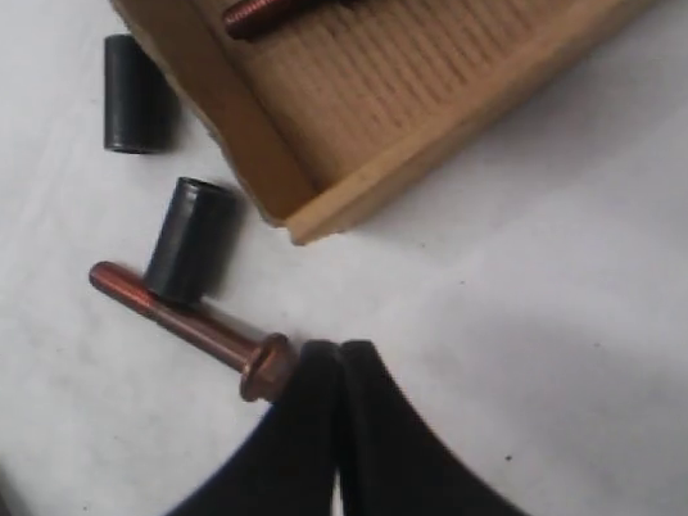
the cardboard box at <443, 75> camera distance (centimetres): 16.7
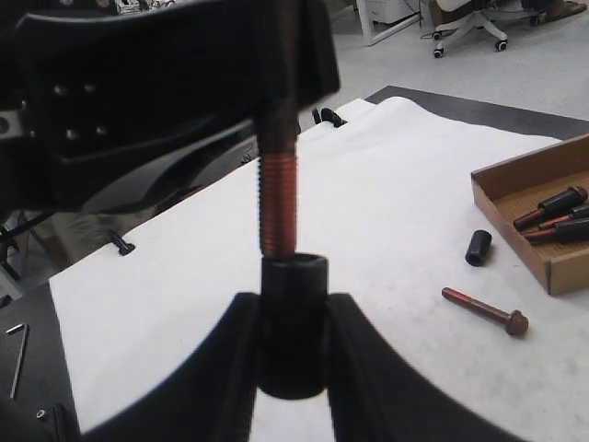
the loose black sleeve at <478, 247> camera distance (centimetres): 42.7
